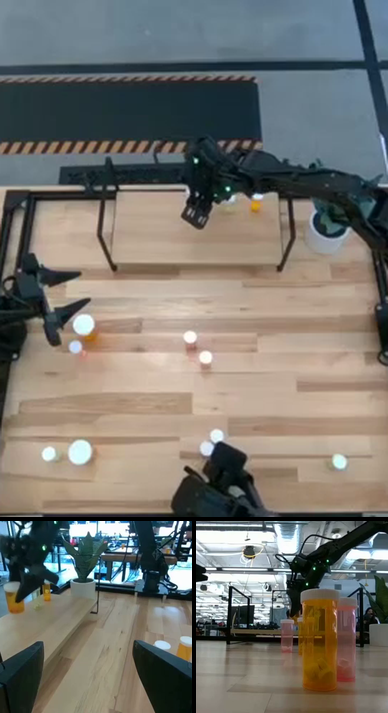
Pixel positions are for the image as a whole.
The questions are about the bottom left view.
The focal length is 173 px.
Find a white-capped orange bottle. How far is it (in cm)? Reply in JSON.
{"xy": [14, 597], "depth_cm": 39.6}
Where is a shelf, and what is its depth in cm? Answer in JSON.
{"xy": [44, 630], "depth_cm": 38.7}
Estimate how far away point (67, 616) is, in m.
0.447
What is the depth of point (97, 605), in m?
0.595
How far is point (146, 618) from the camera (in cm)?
52.6
